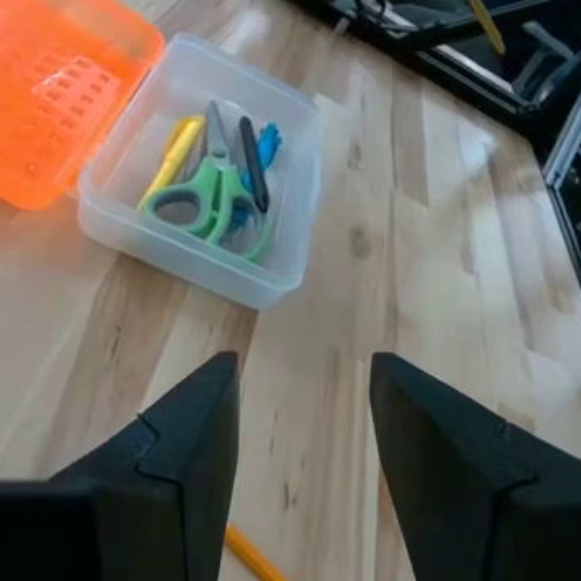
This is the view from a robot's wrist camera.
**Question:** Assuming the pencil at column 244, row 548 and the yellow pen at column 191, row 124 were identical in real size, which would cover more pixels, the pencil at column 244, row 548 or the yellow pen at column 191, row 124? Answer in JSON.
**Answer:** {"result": "the pencil"}

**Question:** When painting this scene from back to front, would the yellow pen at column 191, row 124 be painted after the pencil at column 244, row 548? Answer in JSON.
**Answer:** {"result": "no"}

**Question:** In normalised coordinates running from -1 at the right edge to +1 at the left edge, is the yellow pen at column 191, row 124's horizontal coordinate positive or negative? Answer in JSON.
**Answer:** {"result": "positive"}

